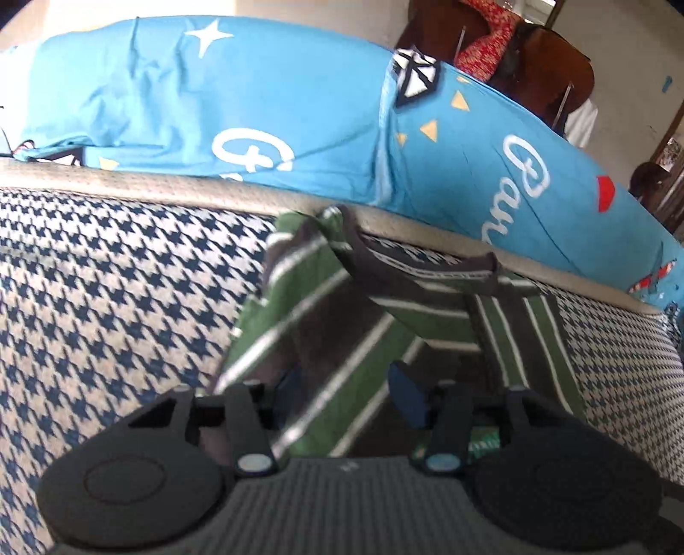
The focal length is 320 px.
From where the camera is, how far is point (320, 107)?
0.253 m

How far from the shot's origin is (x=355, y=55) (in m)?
0.232

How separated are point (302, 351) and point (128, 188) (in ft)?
0.761

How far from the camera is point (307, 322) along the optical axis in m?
0.206

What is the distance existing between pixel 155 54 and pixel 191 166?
0.129 metres

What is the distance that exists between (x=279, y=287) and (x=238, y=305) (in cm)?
3.8

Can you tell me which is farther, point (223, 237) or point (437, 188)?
point (437, 188)

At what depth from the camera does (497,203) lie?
0.329 meters

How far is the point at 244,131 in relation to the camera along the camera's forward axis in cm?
25.6

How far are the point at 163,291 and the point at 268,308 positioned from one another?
0.085 m

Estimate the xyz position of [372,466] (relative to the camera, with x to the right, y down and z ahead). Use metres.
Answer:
(0.005, 0.035, 0.059)

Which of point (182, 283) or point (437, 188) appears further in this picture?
point (437, 188)

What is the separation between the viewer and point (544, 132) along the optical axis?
288 millimetres

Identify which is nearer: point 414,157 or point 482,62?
point 414,157

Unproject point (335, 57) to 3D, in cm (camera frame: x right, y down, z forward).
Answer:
(-1.2, -21.4, 23.0)

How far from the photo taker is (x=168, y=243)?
0.226 m

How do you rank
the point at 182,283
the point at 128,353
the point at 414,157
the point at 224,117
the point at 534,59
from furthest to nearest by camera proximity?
the point at 534,59, the point at 414,157, the point at 224,117, the point at 182,283, the point at 128,353

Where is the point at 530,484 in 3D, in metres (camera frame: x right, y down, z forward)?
(0.036, 0.038, 0.047)

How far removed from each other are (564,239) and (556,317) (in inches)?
5.24

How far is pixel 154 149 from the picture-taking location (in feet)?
0.798

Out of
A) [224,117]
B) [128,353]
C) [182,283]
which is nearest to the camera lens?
[128,353]

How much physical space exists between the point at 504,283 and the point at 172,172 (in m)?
0.355

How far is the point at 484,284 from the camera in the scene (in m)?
0.299
